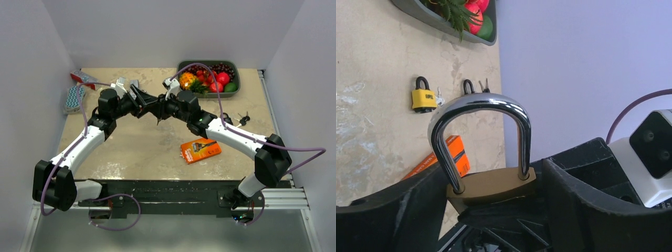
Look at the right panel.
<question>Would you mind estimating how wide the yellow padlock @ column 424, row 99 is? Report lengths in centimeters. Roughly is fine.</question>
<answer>4 centimeters.</answer>
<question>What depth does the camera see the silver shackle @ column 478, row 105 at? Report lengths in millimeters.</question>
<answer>82 millimeters.</answer>
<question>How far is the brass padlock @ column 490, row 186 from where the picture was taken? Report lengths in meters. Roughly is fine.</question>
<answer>0.13 meters.</answer>
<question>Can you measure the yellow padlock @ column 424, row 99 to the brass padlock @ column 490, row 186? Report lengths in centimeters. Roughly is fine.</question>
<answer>30 centimeters.</answer>
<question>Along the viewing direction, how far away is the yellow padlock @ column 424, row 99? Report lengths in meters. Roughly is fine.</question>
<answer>0.38 meters.</answer>
